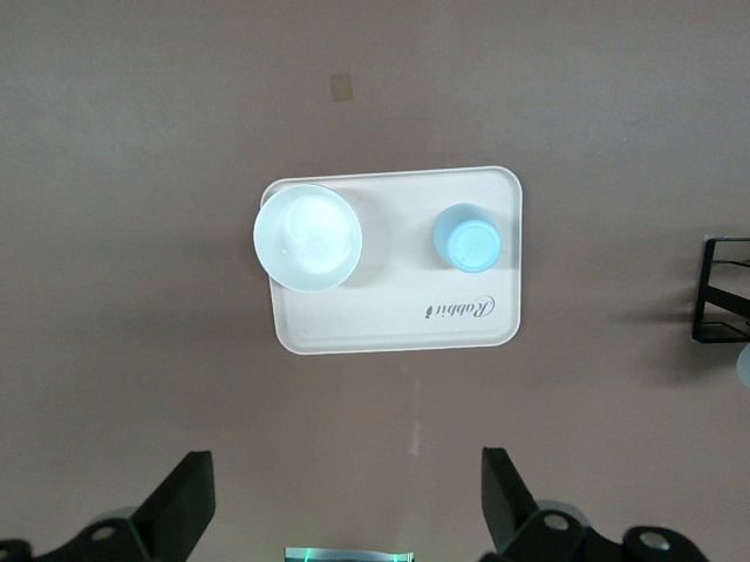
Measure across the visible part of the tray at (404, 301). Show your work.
Actual size: about 22.0 cm
Opposite edges: (390, 172), (401, 348)
Apparent size = sqrt((401 - 390)^2 + (348 - 172)^2) = 176 px
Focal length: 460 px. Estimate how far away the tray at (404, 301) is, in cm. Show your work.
Depth = focal length * actual size / apparent size = 460 * 22.0 / 176 = 57.5 cm
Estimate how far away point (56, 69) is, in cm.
51.5
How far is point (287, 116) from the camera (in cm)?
52.0
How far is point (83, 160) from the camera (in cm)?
53.9
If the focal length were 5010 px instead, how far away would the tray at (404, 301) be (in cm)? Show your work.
Depth = focal length * actual size / apparent size = 5010 * 22.0 / 176 = 626.2 cm
